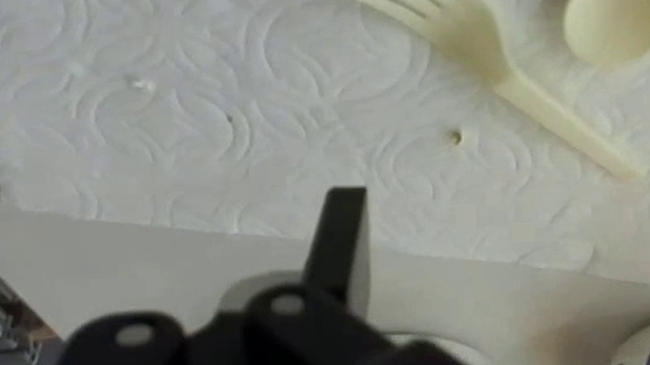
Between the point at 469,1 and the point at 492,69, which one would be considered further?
the point at 492,69

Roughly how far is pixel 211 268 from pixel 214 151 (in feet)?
0.280

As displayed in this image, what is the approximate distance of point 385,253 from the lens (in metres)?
0.377

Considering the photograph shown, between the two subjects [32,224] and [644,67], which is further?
[32,224]

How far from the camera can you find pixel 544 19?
0.261 meters

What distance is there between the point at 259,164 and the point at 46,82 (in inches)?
3.10

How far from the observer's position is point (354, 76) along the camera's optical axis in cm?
28.6

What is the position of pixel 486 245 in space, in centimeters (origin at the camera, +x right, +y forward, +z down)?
(7.0, 37.1, 2.7)

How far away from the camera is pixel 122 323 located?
0.113 metres

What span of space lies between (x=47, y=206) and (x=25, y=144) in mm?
39

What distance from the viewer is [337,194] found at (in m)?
0.151

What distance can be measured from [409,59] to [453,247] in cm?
12.1

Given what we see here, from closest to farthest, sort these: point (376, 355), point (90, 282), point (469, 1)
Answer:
point (376, 355)
point (469, 1)
point (90, 282)

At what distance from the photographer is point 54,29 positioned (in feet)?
0.897

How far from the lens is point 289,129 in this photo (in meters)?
0.310

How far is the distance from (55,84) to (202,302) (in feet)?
0.501

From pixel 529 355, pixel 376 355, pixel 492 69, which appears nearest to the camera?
pixel 376 355

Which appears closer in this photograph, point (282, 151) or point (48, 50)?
point (48, 50)

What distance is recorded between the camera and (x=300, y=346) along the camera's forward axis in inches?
4.26

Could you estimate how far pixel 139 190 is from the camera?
0.342 m

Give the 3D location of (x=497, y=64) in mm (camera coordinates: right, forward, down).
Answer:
(57, 276, -39)

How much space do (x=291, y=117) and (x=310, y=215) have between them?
0.062 meters

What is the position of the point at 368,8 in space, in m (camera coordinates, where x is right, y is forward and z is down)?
(0.013, 0.261, -0.053)
